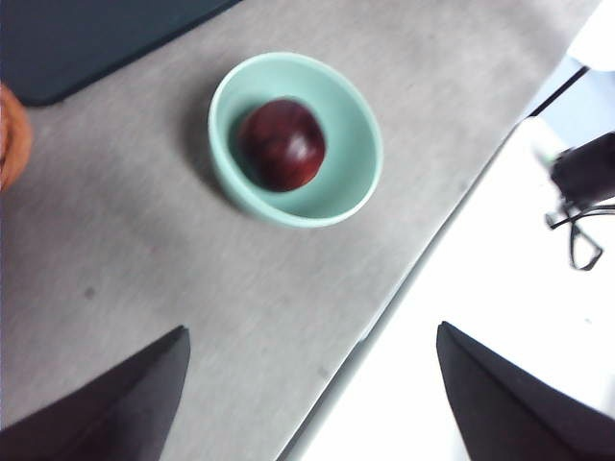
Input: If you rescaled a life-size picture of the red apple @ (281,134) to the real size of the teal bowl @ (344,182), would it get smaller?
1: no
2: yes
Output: 1
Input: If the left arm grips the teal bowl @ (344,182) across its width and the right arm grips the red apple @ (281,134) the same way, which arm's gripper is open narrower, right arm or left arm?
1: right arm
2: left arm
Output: 1
